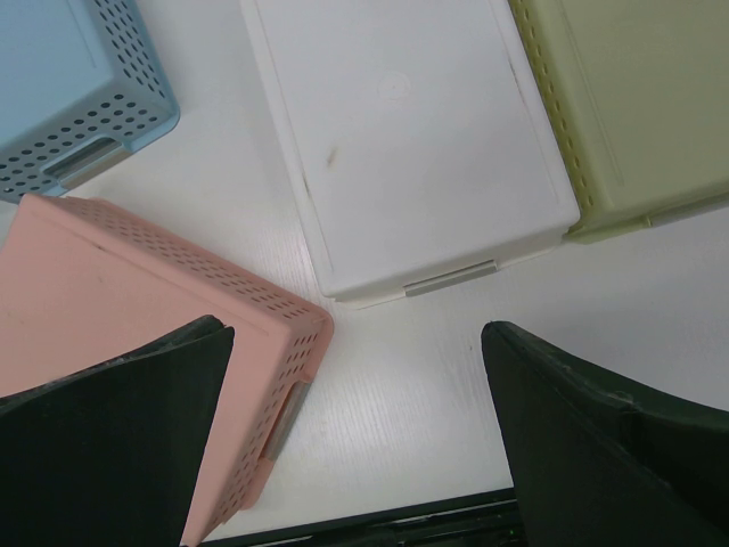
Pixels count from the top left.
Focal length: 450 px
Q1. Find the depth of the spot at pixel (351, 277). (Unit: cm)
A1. Approximately 32.7 centimetres.

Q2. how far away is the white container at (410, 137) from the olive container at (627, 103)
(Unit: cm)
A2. My estimate is 14.9 centimetres.

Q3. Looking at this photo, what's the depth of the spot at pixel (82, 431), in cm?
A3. Roughly 7.0 centimetres.

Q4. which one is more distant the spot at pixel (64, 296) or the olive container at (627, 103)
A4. the spot at pixel (64, 296)

